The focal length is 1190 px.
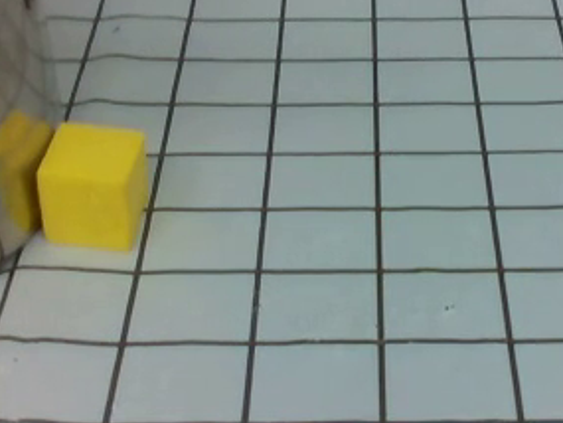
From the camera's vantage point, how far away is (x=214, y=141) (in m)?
0.555

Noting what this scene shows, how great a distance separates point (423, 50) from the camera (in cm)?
61.2

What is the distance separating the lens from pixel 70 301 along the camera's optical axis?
47.3cm

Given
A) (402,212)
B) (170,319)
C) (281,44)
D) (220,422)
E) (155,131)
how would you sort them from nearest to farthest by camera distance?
(220,422) < (170,319) < (402,212) < (155,131) < (281,44)

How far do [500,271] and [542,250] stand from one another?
2.3 centimetres

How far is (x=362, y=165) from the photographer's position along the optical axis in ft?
1.764

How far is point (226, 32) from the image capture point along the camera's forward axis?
2.066ft

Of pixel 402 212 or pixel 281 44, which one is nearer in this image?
pixel 402 212

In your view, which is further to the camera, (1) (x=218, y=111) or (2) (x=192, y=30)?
(2) (x=192, y=30)

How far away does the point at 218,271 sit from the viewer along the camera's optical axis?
1.588 ft

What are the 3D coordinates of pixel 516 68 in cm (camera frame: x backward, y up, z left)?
(-59.7, 7.2, -11.8)

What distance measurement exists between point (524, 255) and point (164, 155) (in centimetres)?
17.0

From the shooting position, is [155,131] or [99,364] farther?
[155,131]

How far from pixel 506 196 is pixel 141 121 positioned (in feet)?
0.575

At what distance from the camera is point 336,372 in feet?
1.434

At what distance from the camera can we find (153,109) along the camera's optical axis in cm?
57.6

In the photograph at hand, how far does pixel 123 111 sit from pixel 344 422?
0.221m

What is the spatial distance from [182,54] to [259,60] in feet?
0.129

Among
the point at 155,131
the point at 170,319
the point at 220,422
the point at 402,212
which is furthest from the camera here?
the point at 155,131

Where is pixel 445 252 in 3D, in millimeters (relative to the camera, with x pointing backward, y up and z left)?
(-489, -17, -67)

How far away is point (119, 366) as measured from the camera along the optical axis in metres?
0.445

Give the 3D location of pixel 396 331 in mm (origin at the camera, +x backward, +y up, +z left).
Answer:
(-453, -46, -43)

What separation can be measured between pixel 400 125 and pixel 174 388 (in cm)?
18.9
